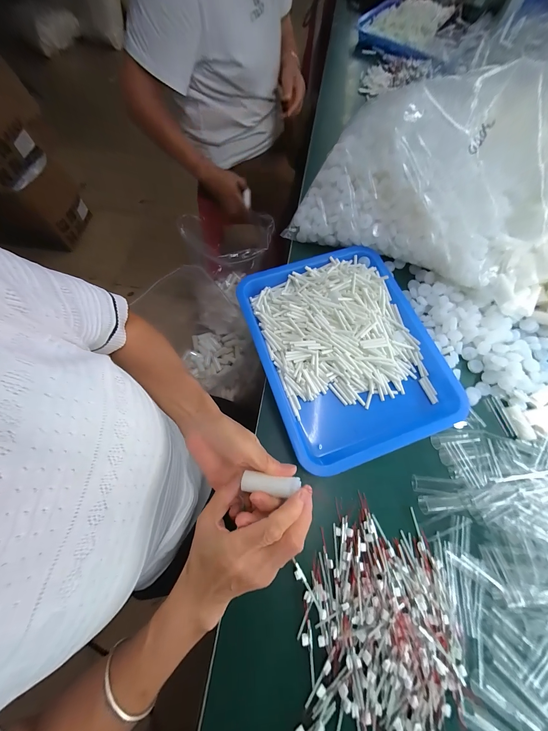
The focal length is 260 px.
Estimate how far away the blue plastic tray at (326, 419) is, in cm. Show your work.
Endpoints: (315, 255), (391, 452)
Physical span ~ 32.7 cm
Span in the image = sqrt((391 - 315)**2 + (452 - 255)**2) = 211 px
Depth = focal length * physical span / span in the image = 260 * 32.7 / 211 = 40.3 cm
